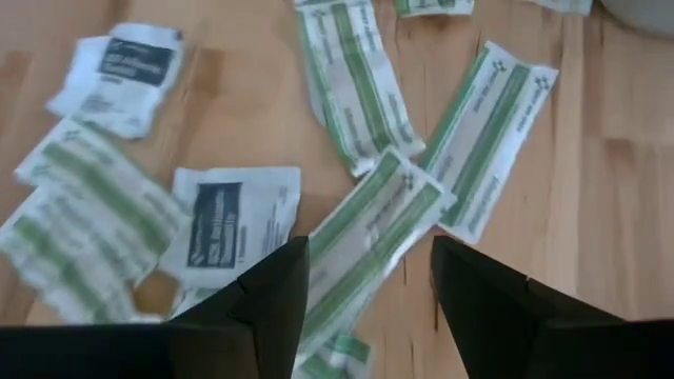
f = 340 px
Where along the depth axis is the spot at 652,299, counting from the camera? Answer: 129 millimeters
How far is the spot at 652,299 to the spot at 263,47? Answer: 194 millimeters
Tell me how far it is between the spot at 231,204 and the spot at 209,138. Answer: 34 millimeters
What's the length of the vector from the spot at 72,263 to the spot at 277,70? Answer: 123 millimeters
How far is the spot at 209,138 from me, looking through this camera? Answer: 154 millimeters
